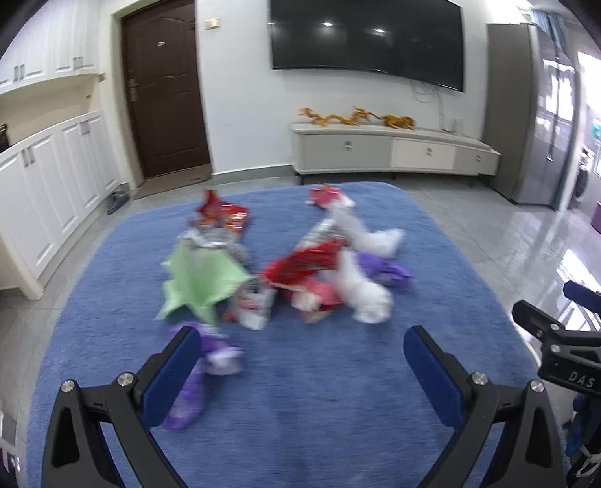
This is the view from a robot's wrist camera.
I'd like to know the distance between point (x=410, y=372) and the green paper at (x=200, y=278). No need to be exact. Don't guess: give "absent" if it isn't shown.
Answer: Roughly 20 cm in a straight line.
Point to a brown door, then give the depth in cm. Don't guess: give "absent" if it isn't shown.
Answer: (x=164, y=90), 168 cm
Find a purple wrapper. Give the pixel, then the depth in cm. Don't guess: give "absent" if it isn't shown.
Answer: (x=212, y=353), 16 cm
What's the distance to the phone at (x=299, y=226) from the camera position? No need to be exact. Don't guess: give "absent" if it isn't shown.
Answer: absent
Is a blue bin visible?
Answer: no
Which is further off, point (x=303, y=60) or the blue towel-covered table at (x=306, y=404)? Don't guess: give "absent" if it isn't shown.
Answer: Point (x=303, y=60) is more distant.
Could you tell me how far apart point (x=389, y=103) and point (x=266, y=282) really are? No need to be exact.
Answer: 183 cm or so.
